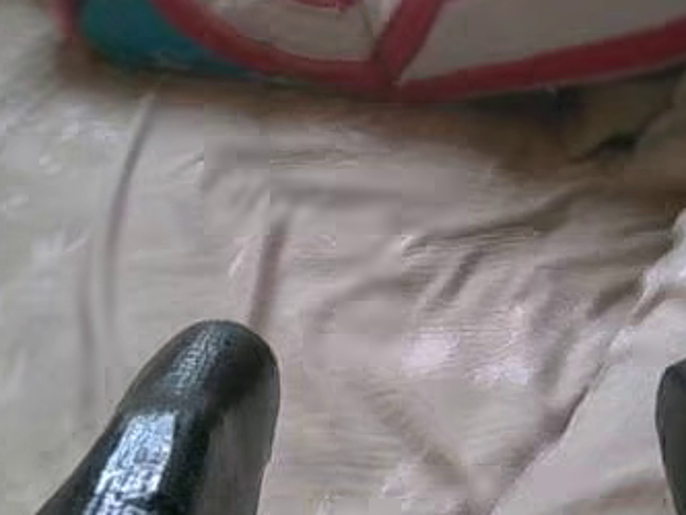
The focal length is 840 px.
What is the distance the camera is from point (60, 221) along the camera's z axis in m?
0.730

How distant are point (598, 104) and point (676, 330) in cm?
38.4

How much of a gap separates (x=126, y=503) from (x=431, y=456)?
1.470 feet

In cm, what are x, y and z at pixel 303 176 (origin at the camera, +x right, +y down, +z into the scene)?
(-3.5, -7.4, 77.8)

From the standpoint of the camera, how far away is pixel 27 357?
0.589 meters

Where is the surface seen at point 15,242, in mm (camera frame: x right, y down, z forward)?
(-271, -11, 709)

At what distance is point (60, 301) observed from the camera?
25.22 inches

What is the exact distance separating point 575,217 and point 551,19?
17.8 centimetres

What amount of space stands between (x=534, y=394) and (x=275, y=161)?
1.228ft

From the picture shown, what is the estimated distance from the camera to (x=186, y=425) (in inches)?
2.89

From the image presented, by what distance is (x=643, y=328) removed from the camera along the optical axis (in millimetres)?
487

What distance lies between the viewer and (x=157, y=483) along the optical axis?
65 mm

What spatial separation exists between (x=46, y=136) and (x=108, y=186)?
0.426 ft

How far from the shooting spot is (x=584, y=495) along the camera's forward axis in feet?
1.174

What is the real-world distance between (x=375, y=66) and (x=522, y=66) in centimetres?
15.6

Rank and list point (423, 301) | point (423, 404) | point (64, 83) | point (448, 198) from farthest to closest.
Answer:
point (64, 83), point (448, 198), point (423, 301), point (423, 404)

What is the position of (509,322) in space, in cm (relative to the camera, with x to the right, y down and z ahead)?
(12.5, 4.9, 60.6)

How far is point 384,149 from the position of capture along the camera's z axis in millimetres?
816

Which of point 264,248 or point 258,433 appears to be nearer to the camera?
point 258,433

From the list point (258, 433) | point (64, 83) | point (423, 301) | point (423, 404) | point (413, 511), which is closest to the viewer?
point (258, 433)

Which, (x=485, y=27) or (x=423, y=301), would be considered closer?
(x=423, y=301)

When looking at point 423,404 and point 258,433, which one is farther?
point 423,404

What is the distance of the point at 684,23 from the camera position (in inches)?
27.24
